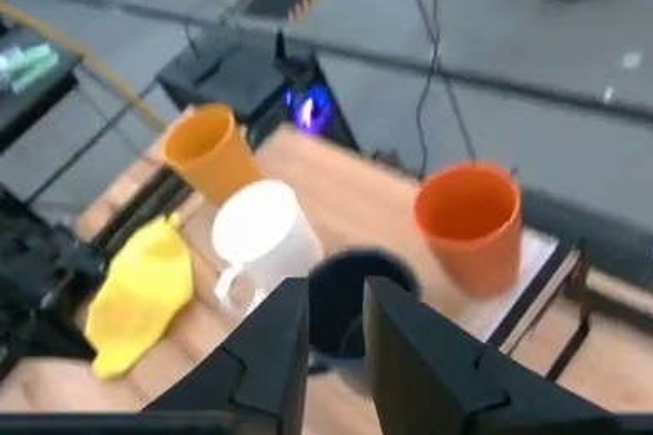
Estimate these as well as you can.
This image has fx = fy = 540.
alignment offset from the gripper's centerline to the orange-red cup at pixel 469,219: 0.138 m right, then 0.112 m down
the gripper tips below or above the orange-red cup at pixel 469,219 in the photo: below
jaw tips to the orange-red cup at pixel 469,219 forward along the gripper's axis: 0.320 m
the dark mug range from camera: 0.447 m
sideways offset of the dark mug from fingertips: 0.033 m right
